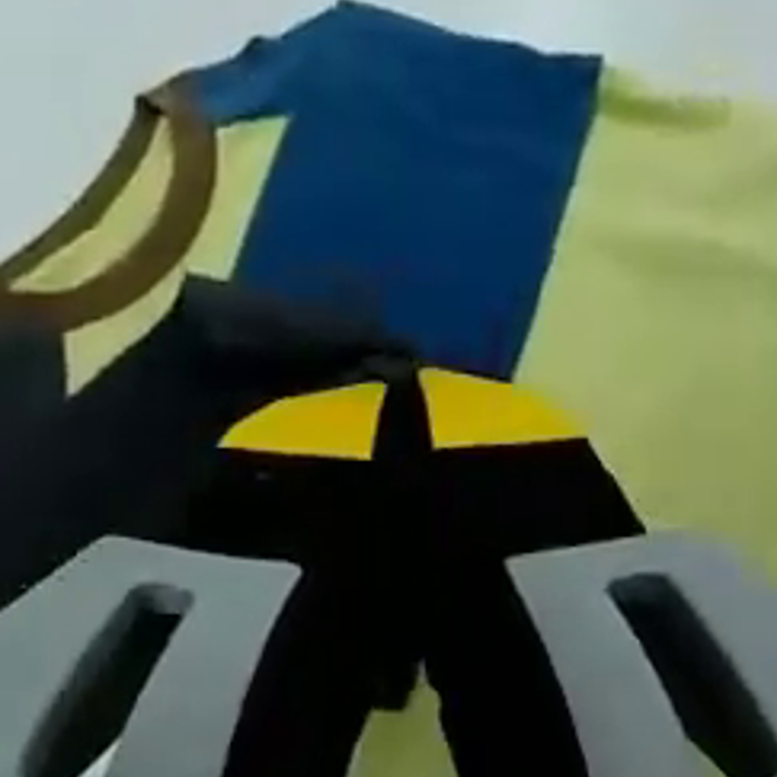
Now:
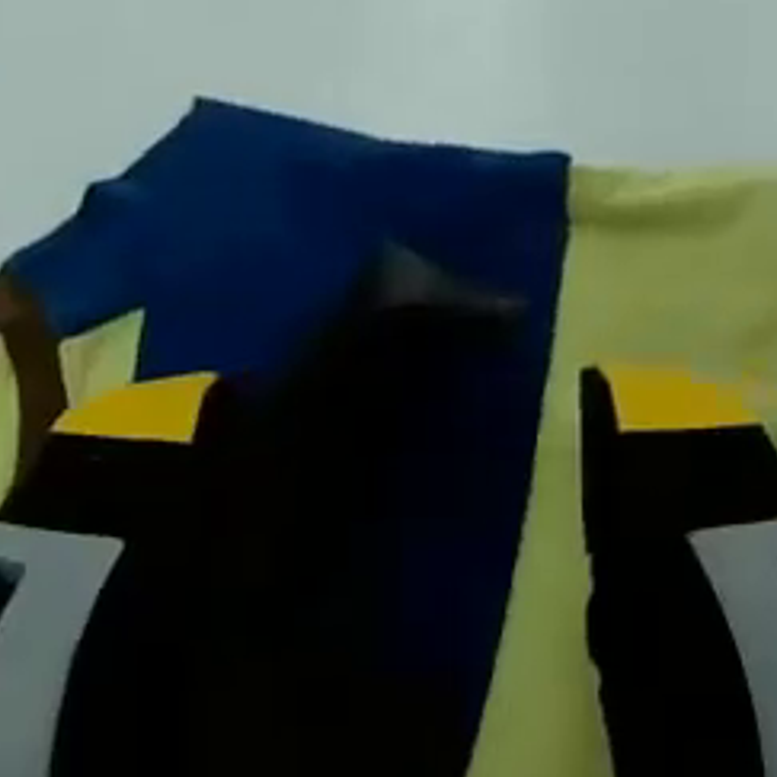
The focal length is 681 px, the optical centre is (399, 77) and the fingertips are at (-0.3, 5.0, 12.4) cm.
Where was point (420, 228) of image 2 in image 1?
[495, 88]
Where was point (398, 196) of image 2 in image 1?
[479, 69]
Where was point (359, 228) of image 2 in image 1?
[453, 83]
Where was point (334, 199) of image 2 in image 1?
[434, 67]
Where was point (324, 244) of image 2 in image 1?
[427, 90]
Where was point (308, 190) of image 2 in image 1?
[417, 60]
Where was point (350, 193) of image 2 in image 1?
[446, 64]
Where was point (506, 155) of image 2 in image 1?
[560, 53]
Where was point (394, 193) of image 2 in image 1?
[477, 67]
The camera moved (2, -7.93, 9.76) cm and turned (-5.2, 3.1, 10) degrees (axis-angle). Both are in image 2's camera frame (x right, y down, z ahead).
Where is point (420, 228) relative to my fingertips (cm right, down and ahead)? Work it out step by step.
In image 1: (495, 88)
Lens distortion: small
Without the rotation = (495, 88) rotated by (5.2, -3.1, -10) degrees = (453, 13)
Parallax in y = 13 − 228 = -215 px
Pixels from centre = 13 − 77 = -64 px
Depth = (focal length × move down − pixels from centre × move ahead) / parallax = (681 × (-7.93) − (-64) × 9.76) / (-215) = (-5400.33 − (-624.64)) / (-215) = -4775.69 / (-215) = 22.2 cm
Right of the camera = (x − centre x) × depth / focal length = (420 − 399) × 22.2 / 681 = 0.7 cm
Down from the camera = (y − centre y) × depth / focal length = (228 − 77) × 22.2 / 681 = 4.9 cm
Offset = (right, down, depth) − fingertips = (0.7, 4.9, 22.2) − (-0.3, 5.0, 12.4) = (1.0, -0.1, 9.8) cm
Is that point where the fingertips would close? no
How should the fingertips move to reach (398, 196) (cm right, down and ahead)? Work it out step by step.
In image 1: (479, 69)
Lens distortion: small
Without the rotation = (479, 69) rotated by (5.2, -3.1, -10) degrees = (434, -3)
Parallax in y = -3 − 196 = -199 px
Pixels from centre = -3 − 77 = -80 px
Depth = (focal length × move down − pixels from centre × move ahead) / parallax = (681 × (-7.93) − (-80) × 9.76) / (-199) = (-5400.33 − (-780.8)) / (-199) = -4619.53 / (-199) = 23.2 cm
Right of the camera = (x − centre x) × depth / focal length = (398 − 399) × 23.2 / 681 = 0.0 cm
Down from the camera = (y − centre y) × depth / focal length = (196 − 77) × 23.2 / 681 = 4.1 cm
Offset = (right, down, depth) − fingertips = (0.0, 4.1, 23.2) − (-0.3, 5.0, 12.4) = (0.3, -0.9, 10.8) cm
Is that point where the fingertips would close? no
